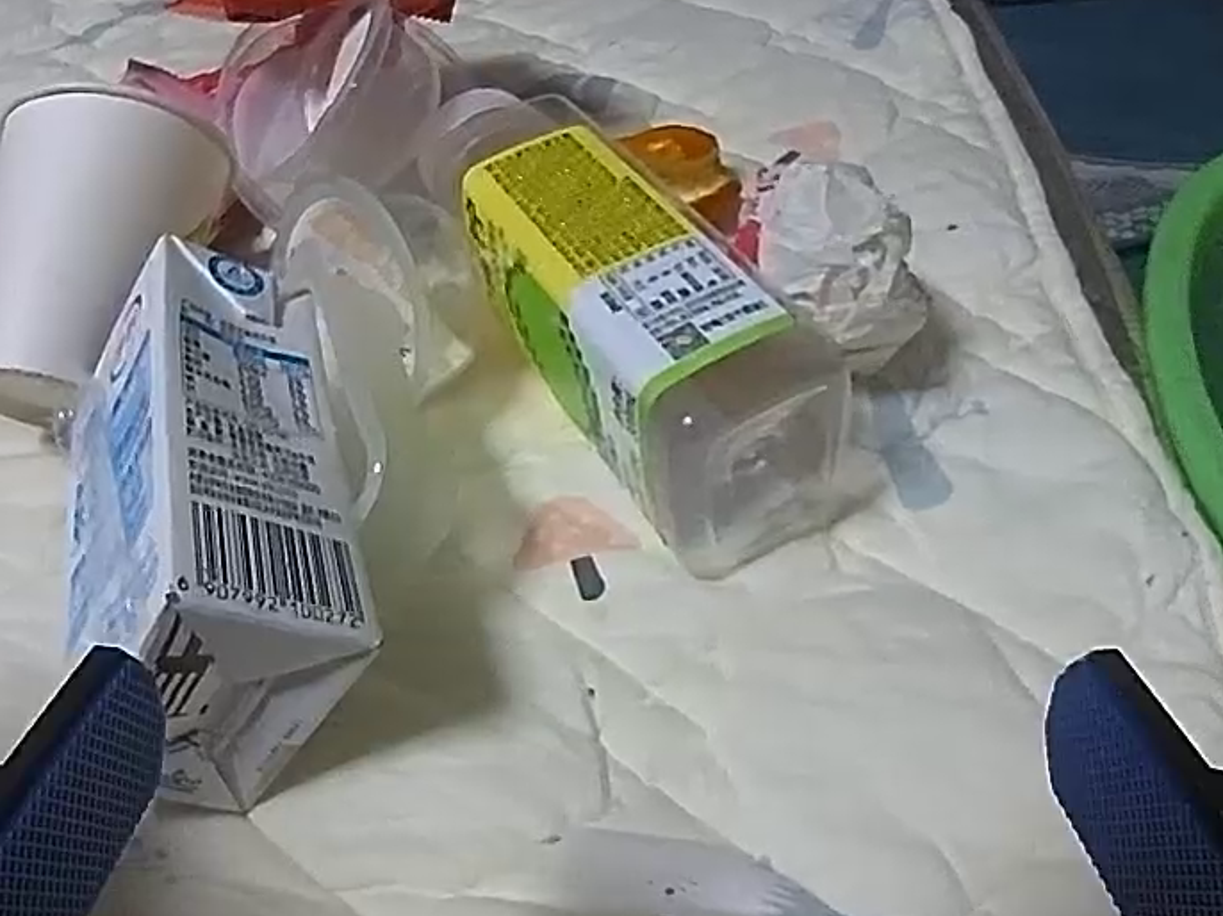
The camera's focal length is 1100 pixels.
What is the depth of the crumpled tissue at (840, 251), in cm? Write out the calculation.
Physical size ≈ 5.5 cm
Edge pixels: (761, 176), (926, 332)
Apparent size = √((926 - 761)² + (332 - 176)²) = 227 px
Distance from the camera = focal length · physical size / apparent size = 1100 · 5.5 / 227 = 26.7 cm
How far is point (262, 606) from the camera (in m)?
0.171
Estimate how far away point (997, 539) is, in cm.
24.1
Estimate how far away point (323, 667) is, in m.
0.184
